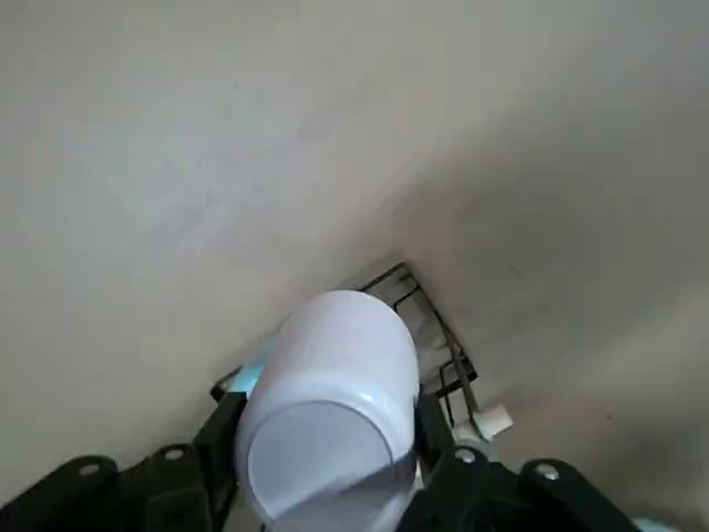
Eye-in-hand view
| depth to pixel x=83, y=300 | 0.409 m |
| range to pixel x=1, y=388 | 0.433 m |
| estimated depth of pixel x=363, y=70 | 0.356 m |
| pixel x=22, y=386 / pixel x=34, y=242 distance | 0.153 m |
